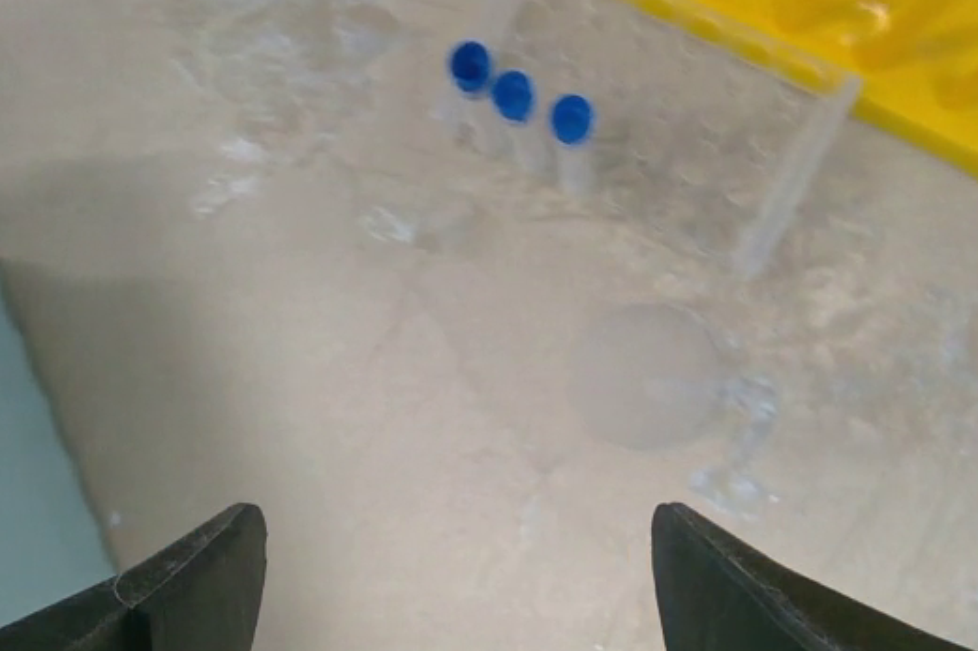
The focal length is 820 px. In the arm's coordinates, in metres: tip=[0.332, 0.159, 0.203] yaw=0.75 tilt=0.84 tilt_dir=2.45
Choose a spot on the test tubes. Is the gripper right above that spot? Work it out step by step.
Test tubes: pixel (515, 96)
Where the gripper would land: (525, 442)
Gap right in the picture ≈ 0.002 m
Gap up in the picture ≈ 0.111 m
Picture right, in the arm's axes = (cos(yaw), sin(yaw)) = (cos(0.75), sin(0.75)) = (0.732, 0.682)
Picture up, in the arm's axes = (-sin(yaw), cos(yaw)) = (-0.682, 0.732)
Move = gap right × picture right + gap up × picture up = 0.002 × (0.732, 0.682) + 0.111 × (-0.682, 0.732) = (-0.074, 0.083) m
Target = tip + move = (0.332, 0.159) + (-0.074, 0.083) = (0.258, 0.242) m
Distance to move = √((-0.074)² + 0.083²) = 0.111 m
Lined up (within 0.02 m)? 0.111 ≥ 0.02, so no
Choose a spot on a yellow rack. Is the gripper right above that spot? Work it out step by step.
Yellow rack: pixel (969, 68)
Where the gripper would land: (525, 442)
Gap right in the picture ≈ 0.159 m
Gap up in the picture ≈ 0.137 m
Picture right, in the arm's axes = (cos(yaw), sin(yaw)) = (cos(0.75), sin(0.75)) = (0.732, 0.682)
Picture up, in the arm's axes = (-sin(yaw), cos(yaw)) = (-0.682, 0.732)
Move = gap right × picture right + gap up × picture up = 0.159 × (0.732, 0.682) + 0.137 × (-0.682, 0.732) = (0.023, 0.209) m
Target = tip + move = (0.332, 0.159) + (0.023, 0.209) = (0.355, 0.368) m
Distance to move = √(0.023² + 0.209²) = 0.210 m
Lined up (within 0.02 m)? 0.210 ≥ 0.02, so no
